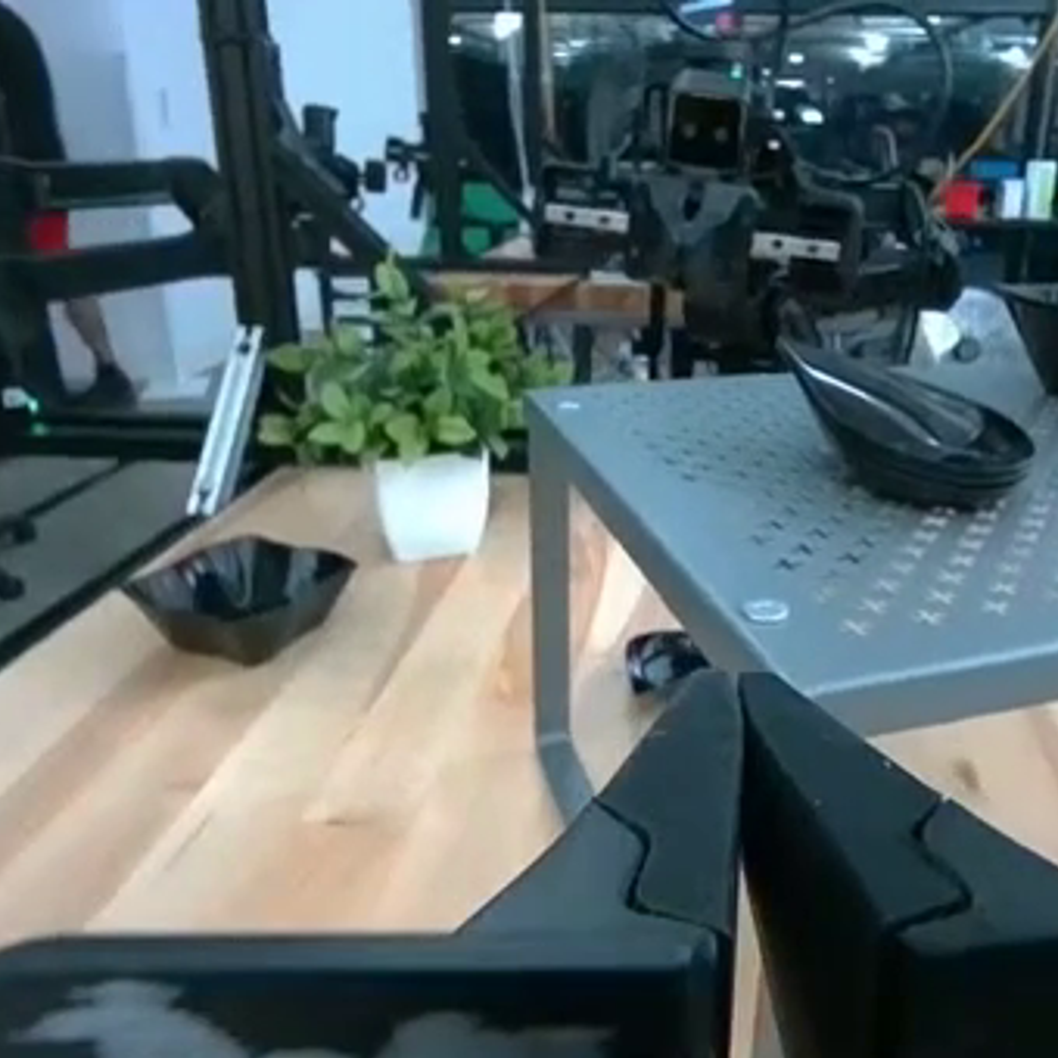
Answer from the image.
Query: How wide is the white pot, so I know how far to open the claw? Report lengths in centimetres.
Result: ~6.0 centimeters
